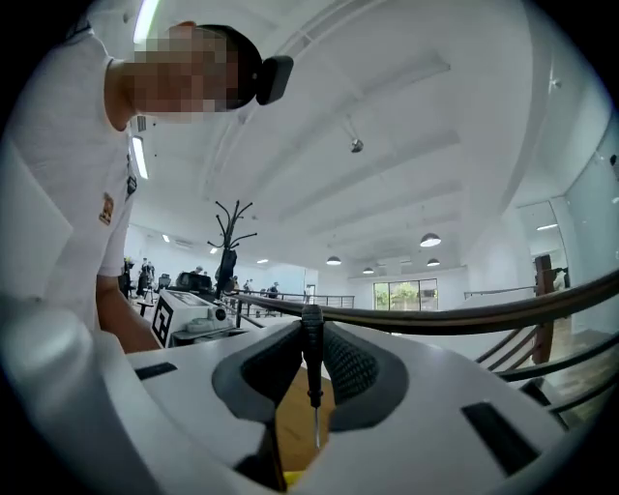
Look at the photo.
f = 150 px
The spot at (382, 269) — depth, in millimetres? 6631
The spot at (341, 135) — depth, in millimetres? 2376
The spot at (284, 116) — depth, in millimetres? 2053
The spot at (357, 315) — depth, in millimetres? 547
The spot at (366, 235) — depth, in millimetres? 5375
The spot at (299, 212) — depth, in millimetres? 4611
